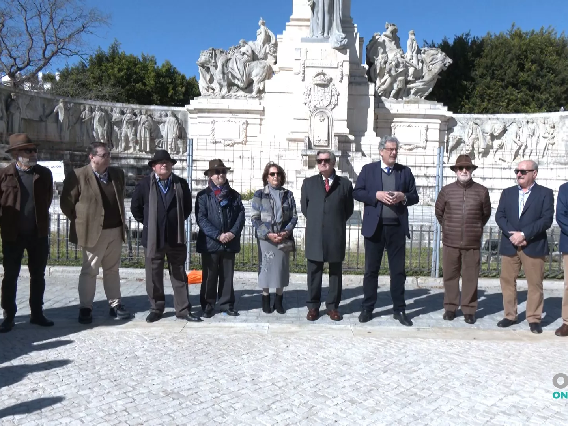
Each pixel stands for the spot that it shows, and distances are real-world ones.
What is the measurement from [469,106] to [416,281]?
22.2m

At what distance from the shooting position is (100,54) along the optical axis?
31.4 m

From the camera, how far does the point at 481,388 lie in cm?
369

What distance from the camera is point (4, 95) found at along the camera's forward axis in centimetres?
1783

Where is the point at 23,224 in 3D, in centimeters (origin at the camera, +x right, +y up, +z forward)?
(-262, -12, 504)

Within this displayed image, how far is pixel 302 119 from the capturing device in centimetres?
1842

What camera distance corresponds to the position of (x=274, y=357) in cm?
434

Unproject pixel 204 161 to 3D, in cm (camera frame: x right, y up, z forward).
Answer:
(-285, 188, 1791)

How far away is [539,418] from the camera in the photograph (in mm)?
3217

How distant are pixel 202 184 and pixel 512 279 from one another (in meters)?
12.1

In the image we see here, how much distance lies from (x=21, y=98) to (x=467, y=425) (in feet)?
64.2

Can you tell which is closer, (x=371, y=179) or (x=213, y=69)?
(x=371, y=179)

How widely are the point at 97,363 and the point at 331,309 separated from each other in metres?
2.61

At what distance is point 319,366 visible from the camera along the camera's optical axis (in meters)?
4.13

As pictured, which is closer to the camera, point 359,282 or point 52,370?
point 52,370

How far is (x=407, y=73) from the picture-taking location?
64.4 feet

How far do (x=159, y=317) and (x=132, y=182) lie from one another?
13096 millimetres

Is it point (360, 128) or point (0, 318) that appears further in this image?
point (360, 128)

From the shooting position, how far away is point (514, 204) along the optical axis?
17.9 feet

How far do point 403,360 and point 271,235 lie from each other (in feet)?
6.69

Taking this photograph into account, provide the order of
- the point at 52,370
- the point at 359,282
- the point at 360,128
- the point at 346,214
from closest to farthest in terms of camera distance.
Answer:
the point at 52,370 < the point at 346,214 < the point at 359,282 < the point at 360,128

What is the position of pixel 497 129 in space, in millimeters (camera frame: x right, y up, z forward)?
(8794, 3423, 20035)

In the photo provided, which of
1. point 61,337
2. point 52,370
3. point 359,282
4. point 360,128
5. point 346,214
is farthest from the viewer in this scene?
point 360,128
